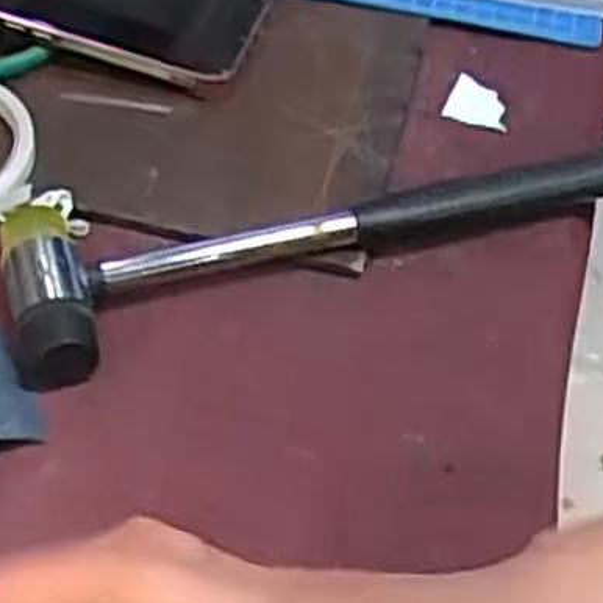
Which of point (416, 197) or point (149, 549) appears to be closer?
point (149, 549)

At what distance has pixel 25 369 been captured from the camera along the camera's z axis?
0.42 meters

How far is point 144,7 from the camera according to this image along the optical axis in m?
0.59

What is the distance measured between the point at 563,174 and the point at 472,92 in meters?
0.07

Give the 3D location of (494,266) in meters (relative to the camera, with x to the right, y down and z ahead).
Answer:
(0.079, -0.015, 0.478)

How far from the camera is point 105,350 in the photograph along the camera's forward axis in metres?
0.42

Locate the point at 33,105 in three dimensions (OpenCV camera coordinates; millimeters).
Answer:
(-119, -87, 502)

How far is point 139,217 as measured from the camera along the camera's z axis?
1.541 ft

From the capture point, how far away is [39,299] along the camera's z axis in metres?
0.42

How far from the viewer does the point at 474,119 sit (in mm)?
526

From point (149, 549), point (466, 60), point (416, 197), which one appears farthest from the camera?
point (466, 60)

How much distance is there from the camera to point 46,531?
39.6cm

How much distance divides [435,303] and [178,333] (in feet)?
0.34

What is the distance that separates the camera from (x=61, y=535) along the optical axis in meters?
0.40

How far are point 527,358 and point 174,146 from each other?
17.3 cm

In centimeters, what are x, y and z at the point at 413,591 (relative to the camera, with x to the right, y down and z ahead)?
(2.5, 6.4, 26.5)

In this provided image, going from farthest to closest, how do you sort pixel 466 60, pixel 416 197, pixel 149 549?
1. pixel 466 60
2. pixel 416 197
3. pixel 149 549

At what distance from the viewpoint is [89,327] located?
41.6 centimetres

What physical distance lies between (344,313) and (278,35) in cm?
16.5

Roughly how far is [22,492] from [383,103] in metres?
0.24

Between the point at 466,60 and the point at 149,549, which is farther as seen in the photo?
the point at 466,60

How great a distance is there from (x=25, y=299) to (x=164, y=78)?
13.7 cm
